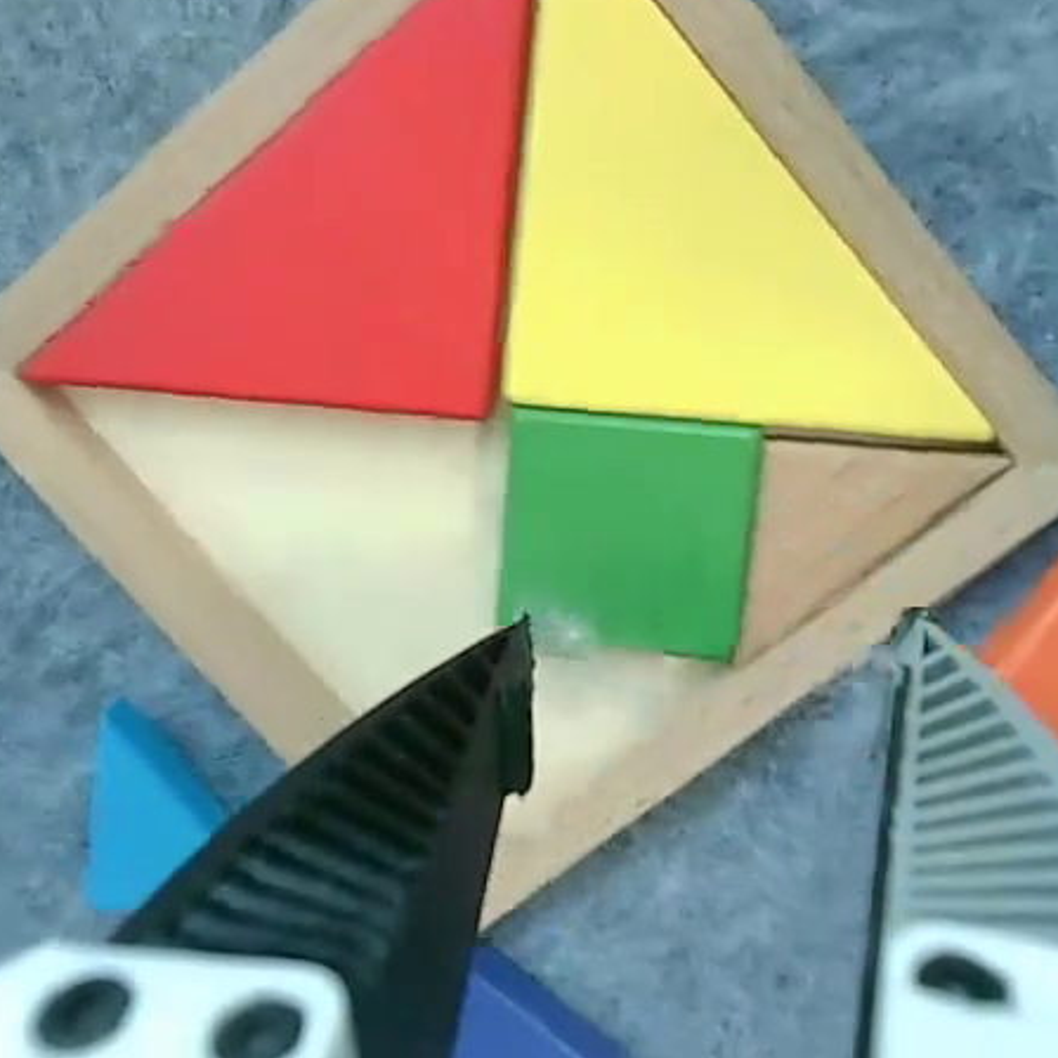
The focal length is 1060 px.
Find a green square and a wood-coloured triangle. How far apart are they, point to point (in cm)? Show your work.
Green square: at (627, 511), depth ≈ 14.7 cm
Wood-coloured triangle: at (841, 504), depth ≈ 14.5 cm
Difference across the image ≈ 2.9 cm
Depth difference = 14.7 - 14.5 = 0.2 cm
Total distance = √(difference across the image² + depth difference²) = √(2.9² + 0.2²) = 2.9 cm
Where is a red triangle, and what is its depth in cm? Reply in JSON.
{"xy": [334, 279], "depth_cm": 14.5}
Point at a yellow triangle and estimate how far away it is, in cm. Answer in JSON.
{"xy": [686, 286], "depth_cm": 14.1}
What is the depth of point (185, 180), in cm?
14.6
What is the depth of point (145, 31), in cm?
15.0
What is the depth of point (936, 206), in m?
0.146
